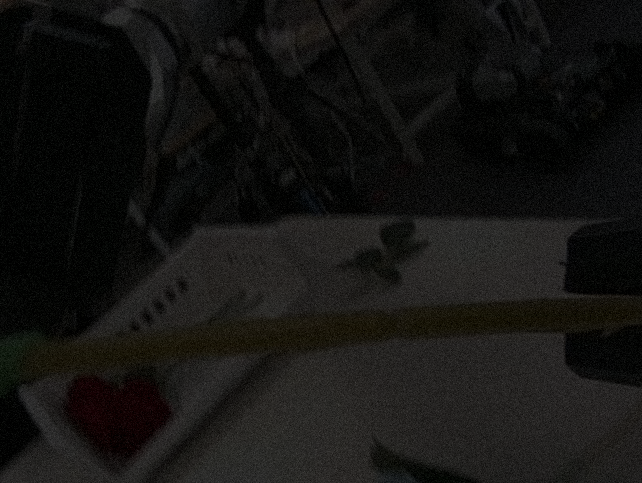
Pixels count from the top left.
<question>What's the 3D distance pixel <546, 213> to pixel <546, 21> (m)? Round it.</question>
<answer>1.8 m</answer>
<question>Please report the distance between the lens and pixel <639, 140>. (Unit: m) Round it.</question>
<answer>2.2 m</answer>
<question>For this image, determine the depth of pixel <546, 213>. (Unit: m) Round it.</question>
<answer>2.2 m</answer>
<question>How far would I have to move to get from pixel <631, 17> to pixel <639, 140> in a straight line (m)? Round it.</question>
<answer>1.1 m</answer>
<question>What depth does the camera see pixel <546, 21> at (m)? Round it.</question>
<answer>3.6 m</answer>
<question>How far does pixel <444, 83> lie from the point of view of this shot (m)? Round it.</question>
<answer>3.4 m</answer>
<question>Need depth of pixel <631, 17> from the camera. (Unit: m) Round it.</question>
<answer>3.0 m</answer>
